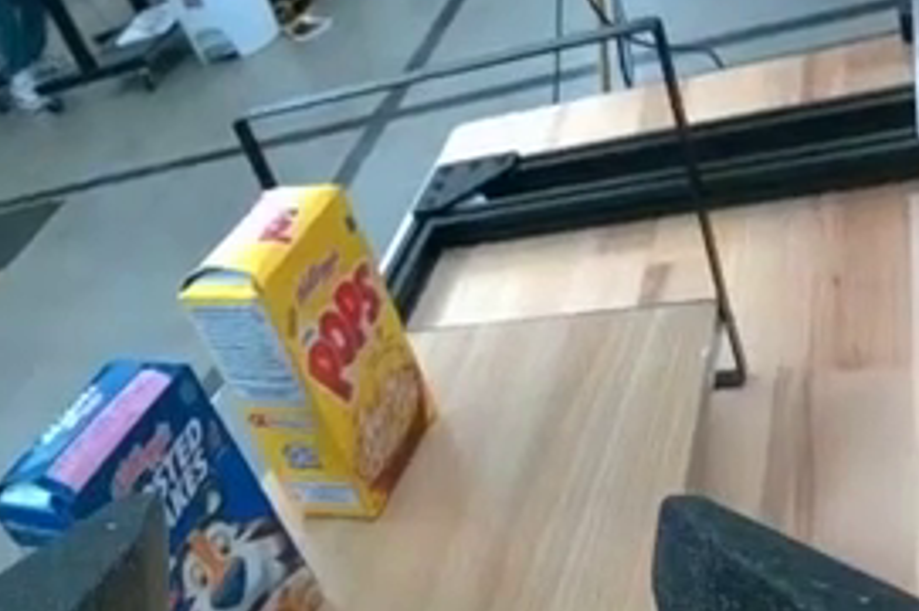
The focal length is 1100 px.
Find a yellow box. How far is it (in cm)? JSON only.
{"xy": [286, 293], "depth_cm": 41.4}
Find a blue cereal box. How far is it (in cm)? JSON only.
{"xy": [137, 439], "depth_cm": 36.1}
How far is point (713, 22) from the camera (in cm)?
298.5
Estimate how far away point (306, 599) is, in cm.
42.6
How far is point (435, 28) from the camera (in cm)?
362.5
